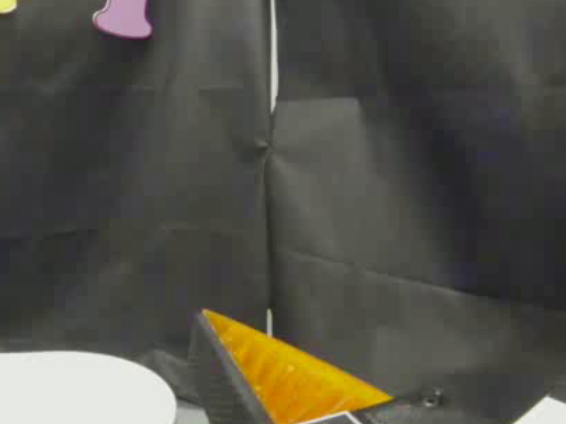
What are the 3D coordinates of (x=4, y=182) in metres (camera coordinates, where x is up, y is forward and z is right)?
(0.068, 0.912, -0.652)

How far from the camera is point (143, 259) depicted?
116.9cm

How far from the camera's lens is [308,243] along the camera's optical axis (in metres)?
1.02

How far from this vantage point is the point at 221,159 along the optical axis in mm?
1111

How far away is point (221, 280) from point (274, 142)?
441 mm

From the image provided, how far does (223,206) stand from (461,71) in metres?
0.70

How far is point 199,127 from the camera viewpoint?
1.09 meters

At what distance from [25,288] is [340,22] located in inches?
41.80

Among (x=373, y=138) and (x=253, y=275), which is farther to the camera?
(x=253, y=275)

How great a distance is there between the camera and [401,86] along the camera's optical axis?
0.80 meters

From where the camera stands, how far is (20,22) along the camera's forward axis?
0.80 m

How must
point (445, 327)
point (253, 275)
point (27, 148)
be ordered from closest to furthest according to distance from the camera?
point (445, 327) → point (27, 148) → point (253, 275)

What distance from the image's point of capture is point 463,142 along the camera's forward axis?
28.35 inches

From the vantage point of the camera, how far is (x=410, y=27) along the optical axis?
743 mm

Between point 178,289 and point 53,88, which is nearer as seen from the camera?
point 53,88

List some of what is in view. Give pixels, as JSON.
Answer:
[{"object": "toilet lid", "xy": [49, 419]}]

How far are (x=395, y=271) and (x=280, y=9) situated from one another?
722 mm

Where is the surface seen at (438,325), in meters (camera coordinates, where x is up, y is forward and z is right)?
(-0.243, 0.776, 0.314)
